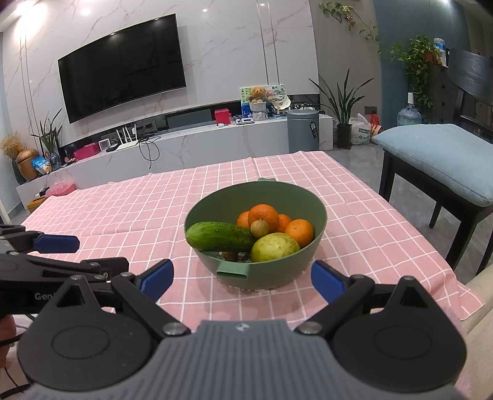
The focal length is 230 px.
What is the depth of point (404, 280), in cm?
7.3
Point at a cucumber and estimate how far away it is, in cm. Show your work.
Position in the image: (220, 236)
Edges: (220, 251), (221, 222)
Apparent span = √((221 - 220)² + (251 - 222)²) = 29 px
True span ≈ 3.5 cm
Distance = focal length · true span / apparent span = 230 · 3.5 / 29 = 27.8 cm
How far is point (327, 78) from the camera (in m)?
1.818
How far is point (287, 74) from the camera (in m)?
1.793
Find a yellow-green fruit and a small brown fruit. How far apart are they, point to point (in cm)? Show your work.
Yellow-green fruit: at (274, 247), depth ≈ 28.0 cm
Small brown fruit: at (259, 227), depth ≈ 31.2 cm
Difference in the image plane ≈ 2.8 cm
Depth difference = 31.2 - 28.0 = 3.2 cm
Straight-line distance = √(difference in the image plane² + depth difference²) = √(2.8² + 3.2²) = 4.3 cm
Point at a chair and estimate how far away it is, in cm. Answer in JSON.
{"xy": [437, 157], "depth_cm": 38.9}
